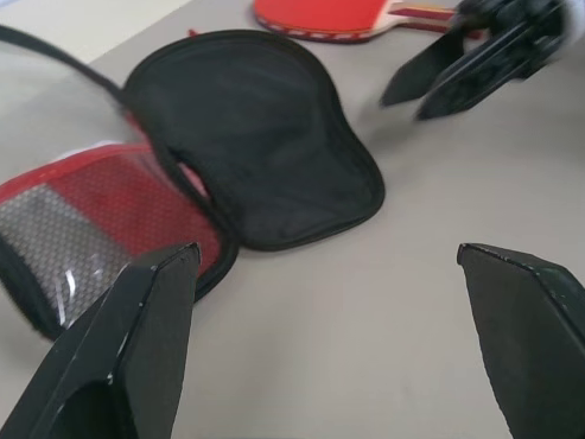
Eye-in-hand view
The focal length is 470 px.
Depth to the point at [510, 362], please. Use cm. Around 8.0 centimetres
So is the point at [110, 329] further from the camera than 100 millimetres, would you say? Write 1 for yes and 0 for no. 0
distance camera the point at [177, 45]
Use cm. Around 40.2 centimetres
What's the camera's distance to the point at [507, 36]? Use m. Around 0.261 metres
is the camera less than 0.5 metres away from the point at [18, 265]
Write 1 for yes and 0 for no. 1
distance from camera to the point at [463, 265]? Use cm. Around 10.6 centimetres
